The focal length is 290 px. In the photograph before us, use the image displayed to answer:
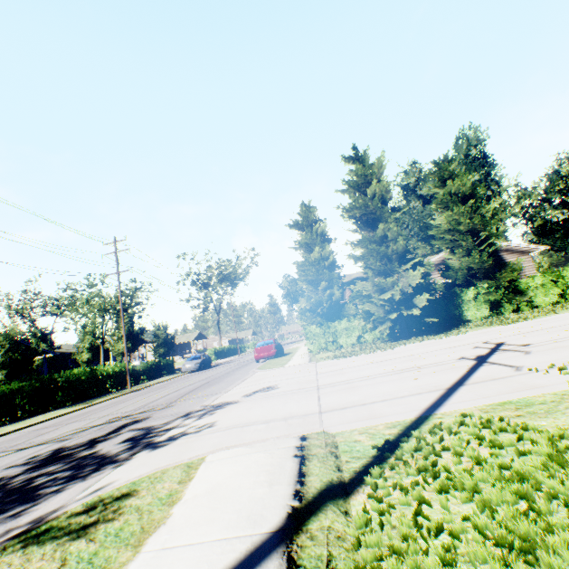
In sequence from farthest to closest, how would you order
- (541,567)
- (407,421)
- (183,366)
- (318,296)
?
(183,366) > (318,296) > (407,421) > (541,567)

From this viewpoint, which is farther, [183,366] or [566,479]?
[183,366]

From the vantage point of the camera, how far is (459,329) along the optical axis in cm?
1531

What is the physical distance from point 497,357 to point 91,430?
1120 cm

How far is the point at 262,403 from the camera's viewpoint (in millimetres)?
7113

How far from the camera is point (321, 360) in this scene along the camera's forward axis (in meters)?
14.8

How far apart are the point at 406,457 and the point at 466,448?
1.96 ft

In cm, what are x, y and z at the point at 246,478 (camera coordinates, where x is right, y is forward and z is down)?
(-41, 316, 213)

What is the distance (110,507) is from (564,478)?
4217mm

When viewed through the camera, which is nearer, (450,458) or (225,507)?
(225,507)

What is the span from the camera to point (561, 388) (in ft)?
13.7

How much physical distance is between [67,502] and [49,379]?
59.7ft

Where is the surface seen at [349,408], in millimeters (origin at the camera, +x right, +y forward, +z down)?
(1213, 5351, 2301)

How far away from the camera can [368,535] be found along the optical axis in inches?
79.7

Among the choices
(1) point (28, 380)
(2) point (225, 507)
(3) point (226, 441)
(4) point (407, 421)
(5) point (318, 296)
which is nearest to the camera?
(2) point (225, 507)

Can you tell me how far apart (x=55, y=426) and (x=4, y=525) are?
30.7 ft

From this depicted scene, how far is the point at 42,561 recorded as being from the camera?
2.43m

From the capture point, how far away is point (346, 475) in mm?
2999

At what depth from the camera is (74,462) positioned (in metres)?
5.45

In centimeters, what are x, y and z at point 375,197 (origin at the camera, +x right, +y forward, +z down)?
(533, 1679, -503)

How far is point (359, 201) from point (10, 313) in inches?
3044

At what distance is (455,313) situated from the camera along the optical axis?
19304mm

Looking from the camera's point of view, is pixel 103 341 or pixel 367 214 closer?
pixel 367 214
